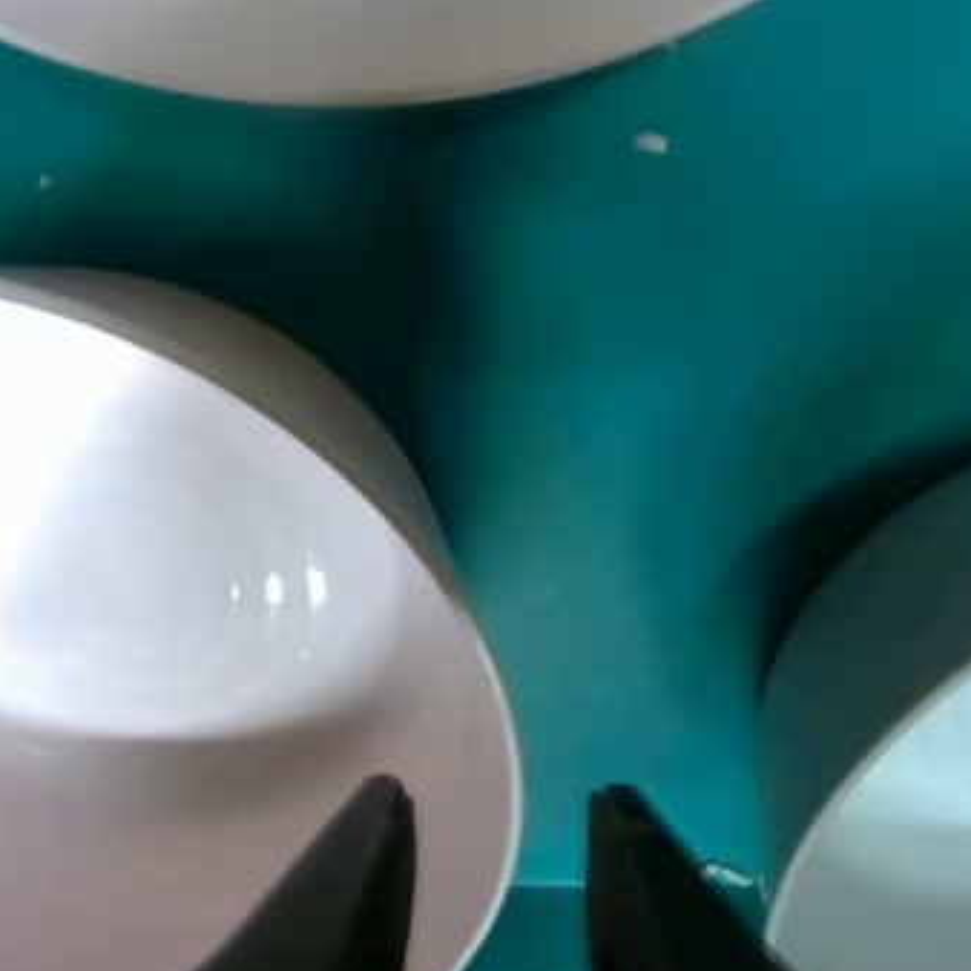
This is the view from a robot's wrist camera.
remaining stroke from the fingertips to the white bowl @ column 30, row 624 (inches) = 1.7
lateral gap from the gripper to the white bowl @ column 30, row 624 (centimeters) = 6.9 to the left
